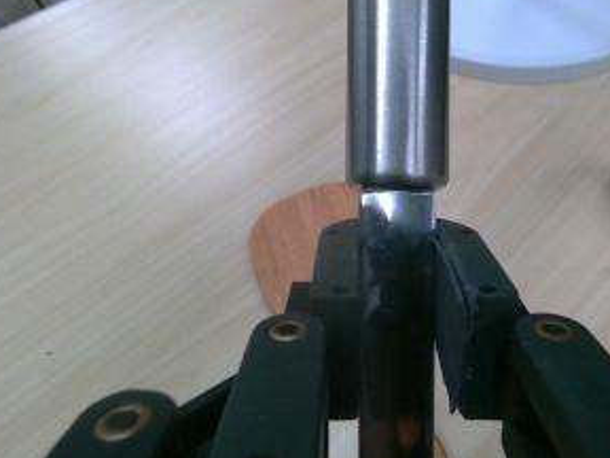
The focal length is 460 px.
From where the picture was taken, the point at (250, 304) is about twenty-two centimetres away.
Along the camera's viewing axis, the point at (424, 7) is nine centimetres out.
From the lens, the point at (75, 160) is about thirty centimetres away.
Between the point at (452, 109) and the point at (280, 300), the lens is nearest to the point at (280, 300).
